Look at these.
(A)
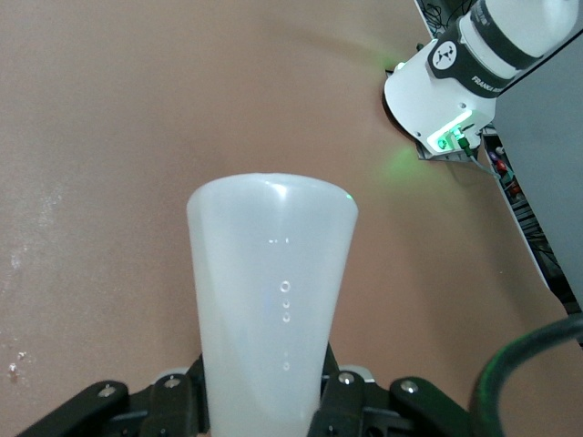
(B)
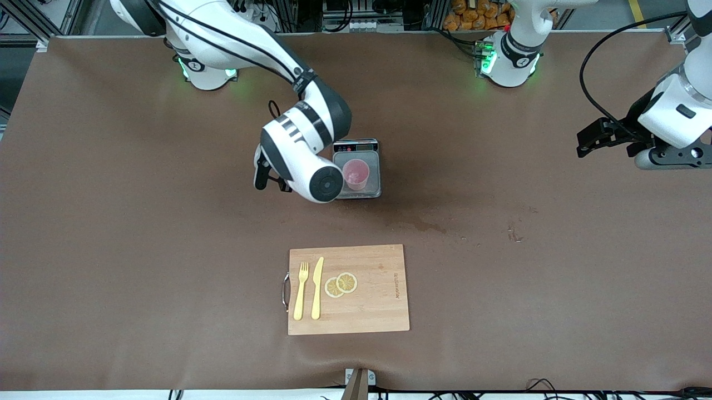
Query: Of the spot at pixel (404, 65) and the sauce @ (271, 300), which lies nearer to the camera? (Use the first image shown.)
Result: sauce @ (271, 300)
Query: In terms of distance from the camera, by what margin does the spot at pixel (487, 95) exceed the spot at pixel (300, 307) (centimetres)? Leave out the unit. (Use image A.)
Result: 36.6
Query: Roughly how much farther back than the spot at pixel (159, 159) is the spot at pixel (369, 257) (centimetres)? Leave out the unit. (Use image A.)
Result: 7.8
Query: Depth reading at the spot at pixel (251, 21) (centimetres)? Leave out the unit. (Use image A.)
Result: 51.2
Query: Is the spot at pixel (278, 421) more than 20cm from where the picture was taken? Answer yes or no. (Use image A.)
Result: No
